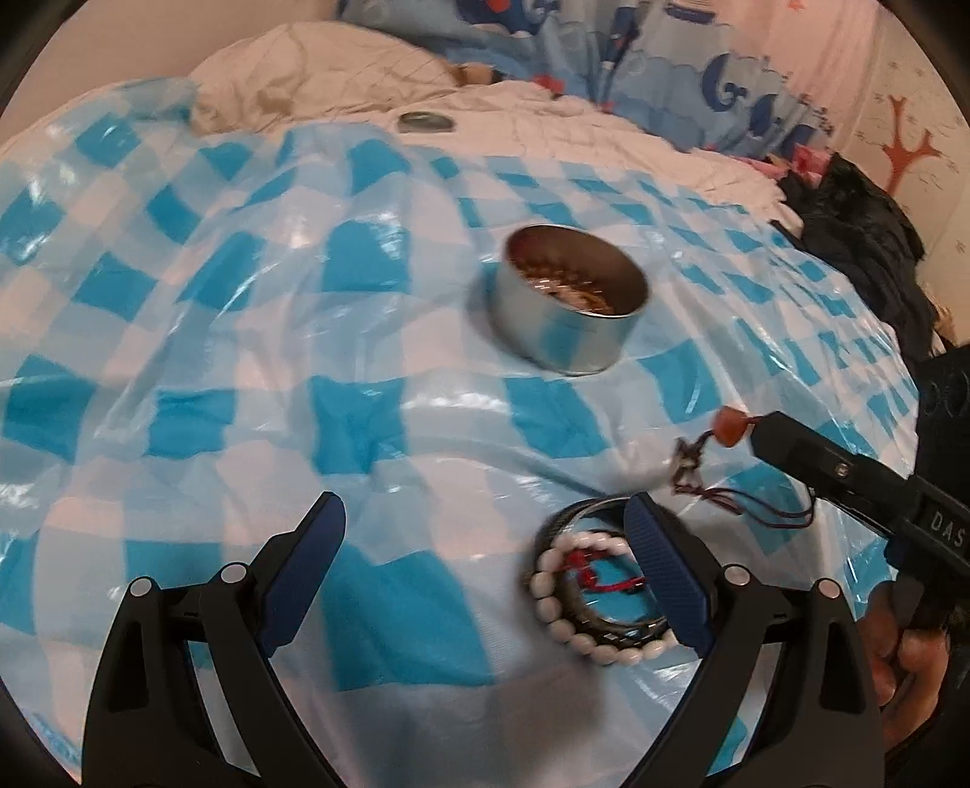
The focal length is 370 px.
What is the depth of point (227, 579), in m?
0.063
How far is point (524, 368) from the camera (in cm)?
21.9
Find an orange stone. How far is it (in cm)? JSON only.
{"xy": [731, 426], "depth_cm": 12.4}
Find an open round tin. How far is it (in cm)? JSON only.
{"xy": [567, 316], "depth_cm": 19.0}
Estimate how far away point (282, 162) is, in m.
0.278
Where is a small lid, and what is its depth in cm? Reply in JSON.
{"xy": [425, 123], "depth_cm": 51.3}
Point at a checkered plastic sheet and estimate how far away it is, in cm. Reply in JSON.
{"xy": [376, 425], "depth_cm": 17.4}
